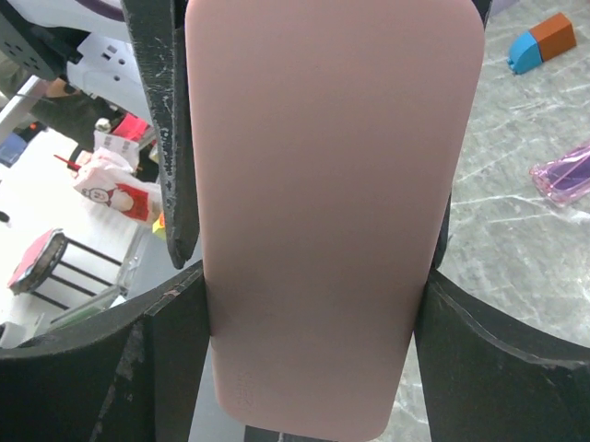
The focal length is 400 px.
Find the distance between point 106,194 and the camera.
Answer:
33.7 inches
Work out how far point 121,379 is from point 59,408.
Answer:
0.7 inches
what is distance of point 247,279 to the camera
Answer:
4.6 inches
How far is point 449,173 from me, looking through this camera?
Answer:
3.7 inches
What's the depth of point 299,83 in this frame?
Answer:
3.3 inches
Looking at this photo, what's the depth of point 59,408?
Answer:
2.5 inches
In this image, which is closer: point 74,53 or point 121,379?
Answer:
point 121,379
